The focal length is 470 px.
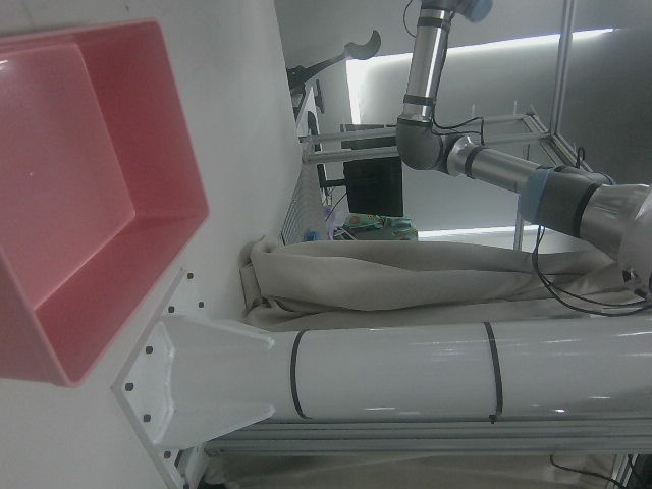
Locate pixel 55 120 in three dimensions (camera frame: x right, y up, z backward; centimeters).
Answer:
(-28.4, 12.7, -48.9)

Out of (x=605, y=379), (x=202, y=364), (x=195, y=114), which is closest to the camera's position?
(x=605, y=379)

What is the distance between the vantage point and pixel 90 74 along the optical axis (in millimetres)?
544

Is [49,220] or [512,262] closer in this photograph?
[49,220]

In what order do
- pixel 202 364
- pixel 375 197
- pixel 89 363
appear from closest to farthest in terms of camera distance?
pixel 89 363 < pixel 202 364 < pixel 375 197

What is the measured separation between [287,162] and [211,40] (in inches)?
25.05

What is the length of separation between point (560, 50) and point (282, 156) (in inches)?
36.71

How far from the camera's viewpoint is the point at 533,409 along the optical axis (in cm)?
59.8

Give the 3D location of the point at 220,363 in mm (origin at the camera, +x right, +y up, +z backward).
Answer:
(-150, -168, -653)

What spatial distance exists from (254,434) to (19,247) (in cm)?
49.3

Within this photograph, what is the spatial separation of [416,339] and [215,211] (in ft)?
1.568

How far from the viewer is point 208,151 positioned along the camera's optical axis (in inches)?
35.31

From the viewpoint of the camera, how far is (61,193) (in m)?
0.493

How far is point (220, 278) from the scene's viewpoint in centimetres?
90.7

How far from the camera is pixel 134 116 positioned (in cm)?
56.3

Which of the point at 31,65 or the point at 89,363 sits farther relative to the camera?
the point at 31,65

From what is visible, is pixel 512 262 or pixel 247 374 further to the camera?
pixel 512 262

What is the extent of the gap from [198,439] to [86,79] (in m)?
0.462

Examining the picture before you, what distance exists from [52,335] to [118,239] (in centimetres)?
18.2

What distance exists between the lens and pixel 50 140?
481mm

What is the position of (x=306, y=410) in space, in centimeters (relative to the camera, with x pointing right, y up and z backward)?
(-3.0, -22.6, -63.4)

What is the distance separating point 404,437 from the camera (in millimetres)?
739

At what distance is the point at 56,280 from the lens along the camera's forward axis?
477mm
